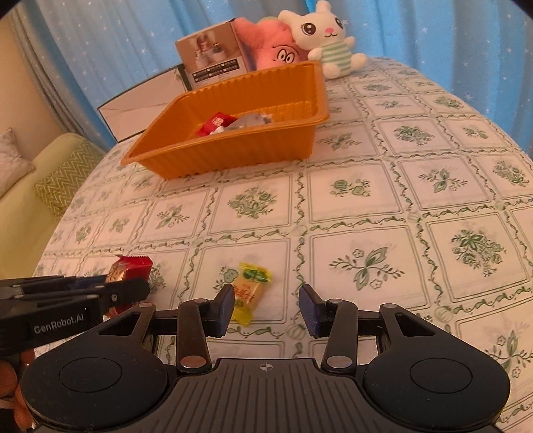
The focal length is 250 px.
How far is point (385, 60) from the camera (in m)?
0.49
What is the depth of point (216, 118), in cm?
36.2
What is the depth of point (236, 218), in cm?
24.5
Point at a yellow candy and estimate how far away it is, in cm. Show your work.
Pixel: (248, 288)
Endpoints: (235, 321), (258, 265)
Apparent span = sqrt((258 - 235)^2 + (321 - 265)^2) = 61 px
Real span ≈ 4.6 cm
Distance = focal length * real span / apparent span = 250 * 4.6 / 61 = 18.9 cm
